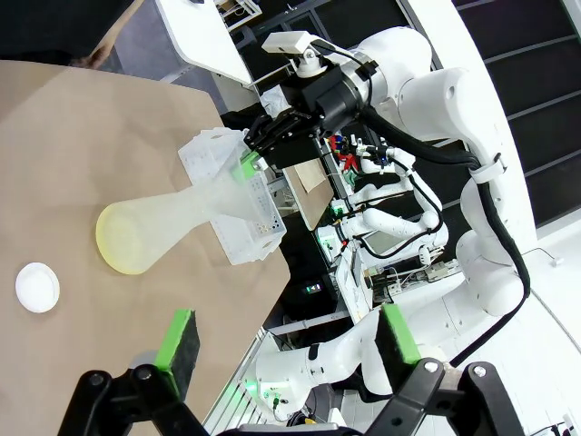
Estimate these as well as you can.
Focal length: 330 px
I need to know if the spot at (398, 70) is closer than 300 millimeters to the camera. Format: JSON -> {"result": false}
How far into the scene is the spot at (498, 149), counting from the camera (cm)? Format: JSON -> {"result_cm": 38}
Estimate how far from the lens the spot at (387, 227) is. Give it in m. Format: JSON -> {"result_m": 1.84}
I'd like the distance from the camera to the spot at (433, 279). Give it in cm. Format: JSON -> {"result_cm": 446}
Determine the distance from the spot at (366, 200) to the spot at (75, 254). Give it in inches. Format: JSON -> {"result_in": 92}
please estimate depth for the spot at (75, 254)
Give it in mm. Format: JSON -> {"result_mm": 342}
